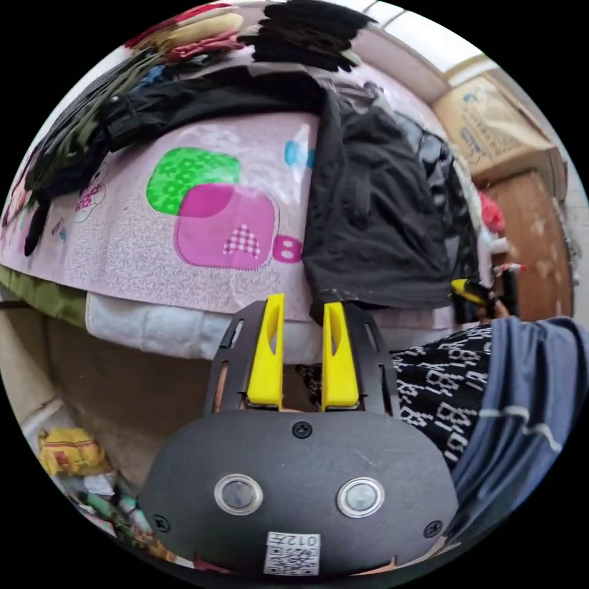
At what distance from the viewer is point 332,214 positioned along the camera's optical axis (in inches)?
10.27

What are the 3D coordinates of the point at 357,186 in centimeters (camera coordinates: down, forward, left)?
(-21.6, 27.4, -11.5)

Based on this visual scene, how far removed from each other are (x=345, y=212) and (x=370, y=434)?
0.304 m

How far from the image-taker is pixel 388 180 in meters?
0.304

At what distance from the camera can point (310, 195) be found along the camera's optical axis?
0.820 ft

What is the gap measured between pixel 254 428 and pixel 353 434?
0.105 ft

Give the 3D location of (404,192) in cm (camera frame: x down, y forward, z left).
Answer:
(-26.2, 32.5, -26.5)

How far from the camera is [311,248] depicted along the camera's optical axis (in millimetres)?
246

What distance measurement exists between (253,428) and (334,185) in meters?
0.338

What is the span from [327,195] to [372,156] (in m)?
0.199

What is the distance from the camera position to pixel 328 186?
10.23 inches

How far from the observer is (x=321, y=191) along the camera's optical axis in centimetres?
25.4

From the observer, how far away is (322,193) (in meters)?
0.254

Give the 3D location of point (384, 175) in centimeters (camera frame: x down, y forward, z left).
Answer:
(-28.5, 30.2, -20.2)

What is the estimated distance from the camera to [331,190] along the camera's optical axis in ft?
0.857

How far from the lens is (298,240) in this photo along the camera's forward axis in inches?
9.59

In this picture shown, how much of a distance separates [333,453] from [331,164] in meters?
0.377

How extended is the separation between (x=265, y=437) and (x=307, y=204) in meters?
0.286
